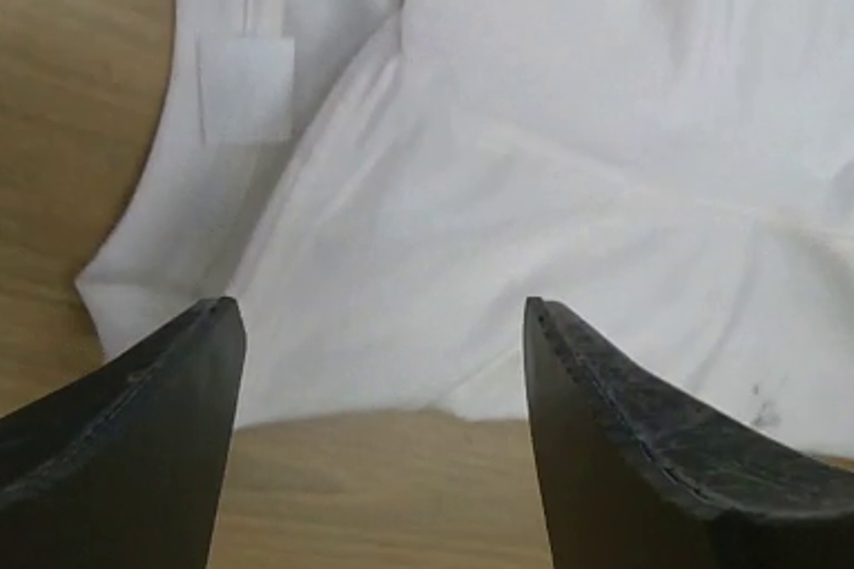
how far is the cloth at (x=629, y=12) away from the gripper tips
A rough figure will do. 18 cm
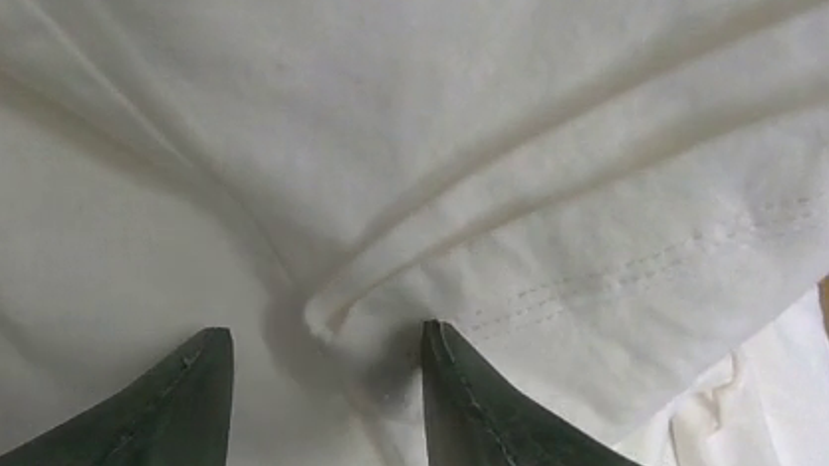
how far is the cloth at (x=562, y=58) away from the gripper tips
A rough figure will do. 7 cm
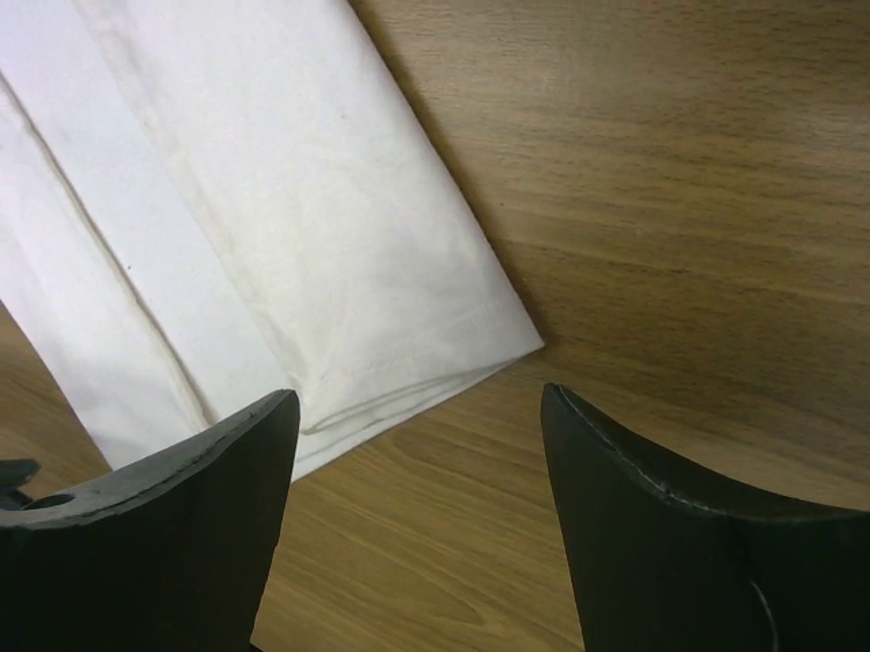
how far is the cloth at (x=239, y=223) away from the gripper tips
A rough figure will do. 12 cm
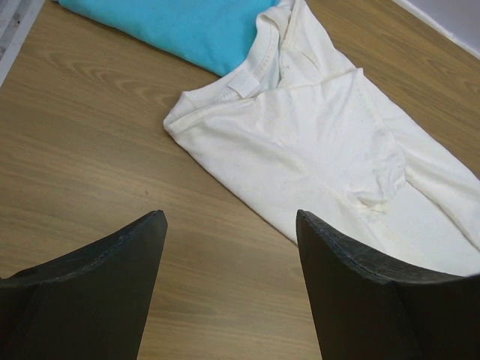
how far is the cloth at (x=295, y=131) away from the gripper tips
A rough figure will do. 25 cm
